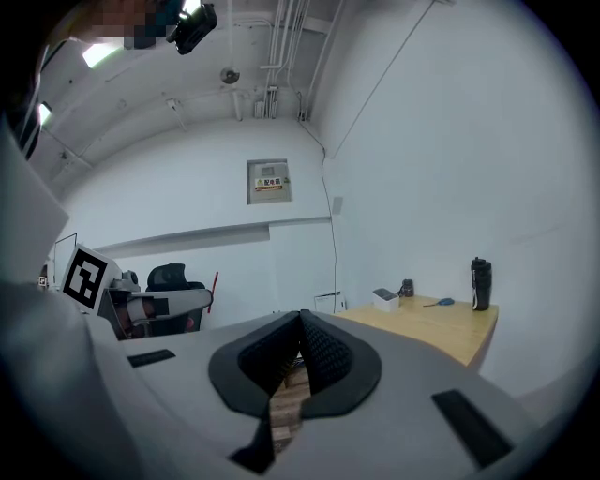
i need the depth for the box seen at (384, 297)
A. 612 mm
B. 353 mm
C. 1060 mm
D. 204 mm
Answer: A
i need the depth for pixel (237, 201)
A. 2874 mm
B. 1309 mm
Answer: B
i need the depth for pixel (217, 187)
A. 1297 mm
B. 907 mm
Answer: A
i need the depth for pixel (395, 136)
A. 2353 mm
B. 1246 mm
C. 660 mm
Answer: C
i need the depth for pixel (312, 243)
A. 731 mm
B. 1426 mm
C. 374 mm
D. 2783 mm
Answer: B
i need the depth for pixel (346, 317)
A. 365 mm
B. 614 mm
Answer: B
